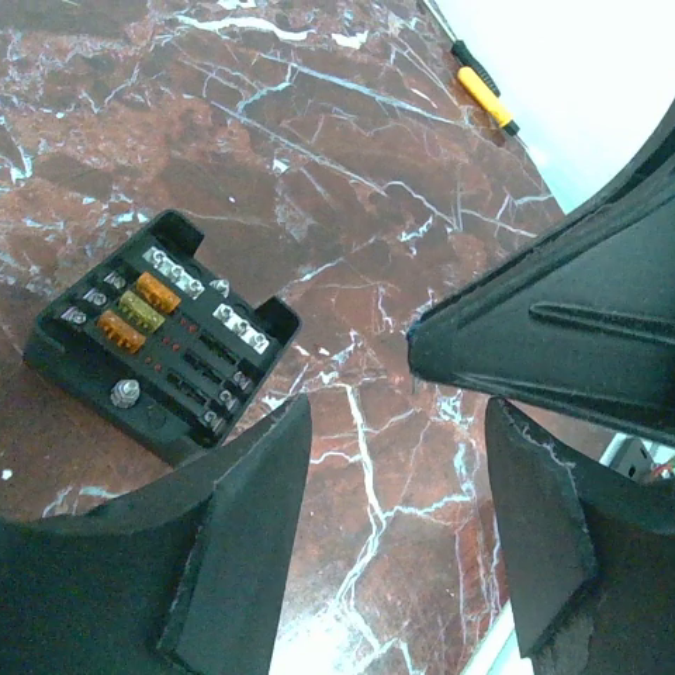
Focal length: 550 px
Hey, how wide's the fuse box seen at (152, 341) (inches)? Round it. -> Probably around 3 inches.
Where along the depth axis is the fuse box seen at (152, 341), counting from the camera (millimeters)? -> 232 millimeters or so.
